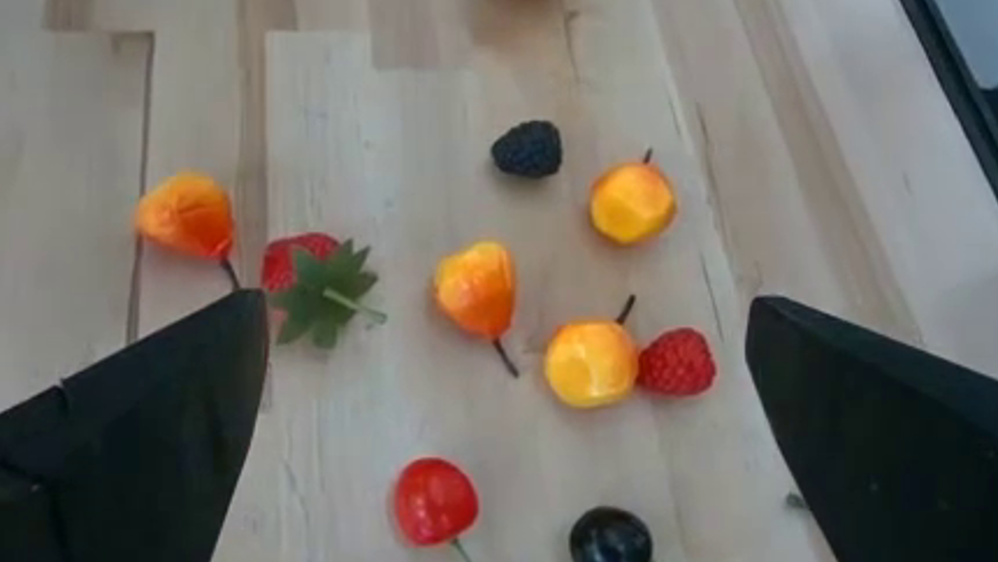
- Could you tell me whether the red cherry at (432, 486) would fit into a gap 0.5 in wide? (yes/no)
- no
- please estimate depth for the blackberry
In inches, please.
- 11.3 in
- Kindly provide the distance between the blackberry at (525, 149) and the red cherry at (432, 486). In inches, please.
- 5.0 in
- Tell me the distance from the viewpoint to the strawberry at (676, 363). In inches, please.
- 10.1 in
- What's the depth of the red cherry at (432, 486) in this frame in inches?
- 8.8 in
